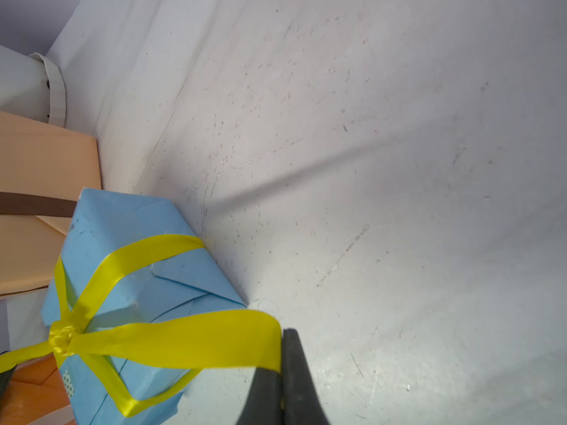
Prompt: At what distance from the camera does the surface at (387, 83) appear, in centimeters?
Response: around 15.0 centimeters

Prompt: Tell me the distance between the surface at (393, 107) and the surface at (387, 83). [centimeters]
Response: around 1.5 centimeters

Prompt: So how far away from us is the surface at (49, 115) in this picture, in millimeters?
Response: around 360 millimeters

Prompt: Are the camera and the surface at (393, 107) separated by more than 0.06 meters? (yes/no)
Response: yes

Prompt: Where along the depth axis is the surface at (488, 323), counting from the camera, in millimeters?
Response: around 129 millimeters

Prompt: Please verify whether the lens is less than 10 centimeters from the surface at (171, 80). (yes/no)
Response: no

